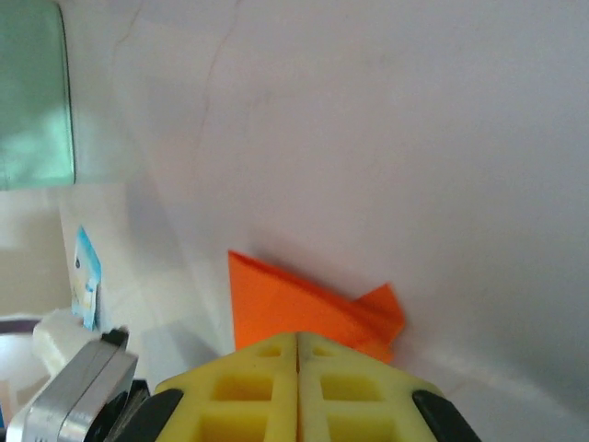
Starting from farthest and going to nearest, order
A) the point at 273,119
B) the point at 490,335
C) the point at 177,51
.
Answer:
the point at 177,51 → the point at 273,119 → the point at 490,335

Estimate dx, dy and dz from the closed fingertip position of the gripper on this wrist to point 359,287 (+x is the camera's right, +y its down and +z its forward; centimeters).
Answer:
(2.1, -1.1, 3.0)

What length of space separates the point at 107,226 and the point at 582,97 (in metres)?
0.402

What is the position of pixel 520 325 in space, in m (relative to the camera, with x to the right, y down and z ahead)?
(0.055, 0.025, 0.086)

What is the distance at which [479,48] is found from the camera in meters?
0.085

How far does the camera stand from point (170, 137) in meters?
0.225

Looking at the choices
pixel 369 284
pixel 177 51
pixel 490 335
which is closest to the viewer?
pixel 490 335

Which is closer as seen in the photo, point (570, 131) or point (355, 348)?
point (570, 131)

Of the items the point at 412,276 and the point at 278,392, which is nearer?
the point at 278,392

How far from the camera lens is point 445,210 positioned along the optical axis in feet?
0.318

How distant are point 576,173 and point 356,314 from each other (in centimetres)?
7.4

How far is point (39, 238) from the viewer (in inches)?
24.97

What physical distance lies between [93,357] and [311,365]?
12.7cm

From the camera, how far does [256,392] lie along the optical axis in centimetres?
7.3

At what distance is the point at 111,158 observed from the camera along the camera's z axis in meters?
0.333

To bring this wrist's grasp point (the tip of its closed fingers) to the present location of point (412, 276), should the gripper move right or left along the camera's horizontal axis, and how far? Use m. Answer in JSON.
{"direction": "right", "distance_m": 0.034}

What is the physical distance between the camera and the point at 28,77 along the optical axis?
1.304 ft

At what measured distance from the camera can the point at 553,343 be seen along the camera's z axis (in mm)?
82

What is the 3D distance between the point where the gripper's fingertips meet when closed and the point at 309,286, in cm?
4.5

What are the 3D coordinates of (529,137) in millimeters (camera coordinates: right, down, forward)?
(53, -19, 80)

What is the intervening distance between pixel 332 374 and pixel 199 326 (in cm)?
17.9

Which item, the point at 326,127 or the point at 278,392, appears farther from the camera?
the point at 326,127

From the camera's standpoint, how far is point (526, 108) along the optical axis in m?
0.079

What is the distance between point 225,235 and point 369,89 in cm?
11.0

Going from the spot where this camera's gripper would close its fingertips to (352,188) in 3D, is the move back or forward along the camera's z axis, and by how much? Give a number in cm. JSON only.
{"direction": "forward", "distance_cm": 2.6}

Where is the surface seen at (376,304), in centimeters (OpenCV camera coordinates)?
(2.8, 2.7, 11.9)
